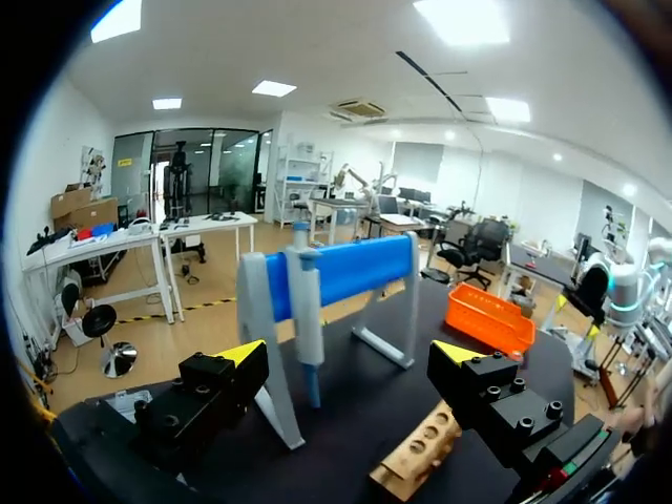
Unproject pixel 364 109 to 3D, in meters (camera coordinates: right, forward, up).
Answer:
(0.331, 3.489, 2.902)

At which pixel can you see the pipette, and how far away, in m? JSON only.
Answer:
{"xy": [307, 316], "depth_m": 0.205}

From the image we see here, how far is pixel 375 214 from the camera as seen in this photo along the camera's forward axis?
2.44 metres

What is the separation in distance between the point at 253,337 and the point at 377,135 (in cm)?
624.8

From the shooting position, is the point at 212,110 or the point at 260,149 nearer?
the point at 212,110

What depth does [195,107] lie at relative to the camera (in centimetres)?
291.6

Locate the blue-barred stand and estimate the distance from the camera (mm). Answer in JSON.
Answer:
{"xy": [347, 268], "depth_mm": 275}

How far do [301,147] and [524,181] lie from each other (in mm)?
4930

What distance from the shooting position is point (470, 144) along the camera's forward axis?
3984 mm

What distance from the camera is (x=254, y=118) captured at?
427.0cm

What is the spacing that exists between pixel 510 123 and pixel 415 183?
3465 mm

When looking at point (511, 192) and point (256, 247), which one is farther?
point (511, 192)

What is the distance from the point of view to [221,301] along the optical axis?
1.80 meters

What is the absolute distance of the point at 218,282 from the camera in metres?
2.09

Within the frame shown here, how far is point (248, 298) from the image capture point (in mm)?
191

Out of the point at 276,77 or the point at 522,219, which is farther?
the point at 522,219

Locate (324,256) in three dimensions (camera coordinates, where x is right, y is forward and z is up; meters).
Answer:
(-0.025, 0.250, 0.007)

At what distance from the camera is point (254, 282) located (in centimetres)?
19.0

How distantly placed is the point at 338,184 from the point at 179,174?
2.17 metres
